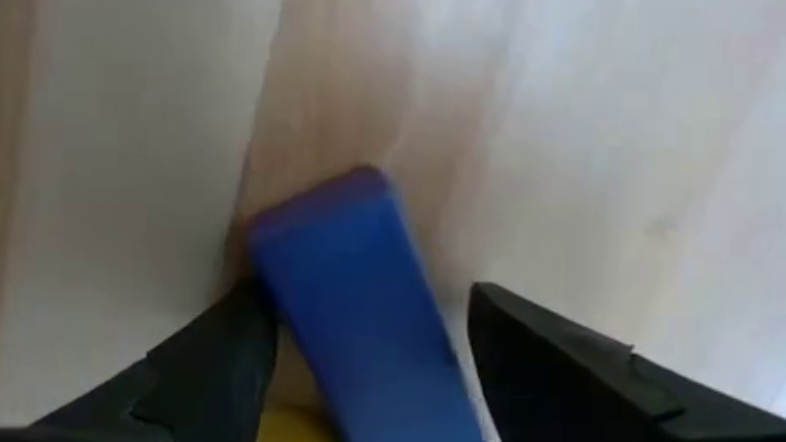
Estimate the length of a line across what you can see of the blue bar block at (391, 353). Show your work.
Physical size ≈ 2.2 cm
Opposite edges: (318, 381), (444, 334)
Apparent size = √((444 − 318)² + (381 − 334)²) = 134 px
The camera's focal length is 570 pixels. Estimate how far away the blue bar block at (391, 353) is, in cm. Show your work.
Depth = focal length × physical size / apparent size = 570 × 2.2 / 134 = 9.4 cm
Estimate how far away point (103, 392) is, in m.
0.066
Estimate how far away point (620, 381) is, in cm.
6.6
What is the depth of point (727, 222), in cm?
11.4
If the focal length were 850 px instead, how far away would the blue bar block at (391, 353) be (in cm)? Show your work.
Depth = focal length × physical size / apparent size = 850 × 2.2 / 134 = 14.0 cm
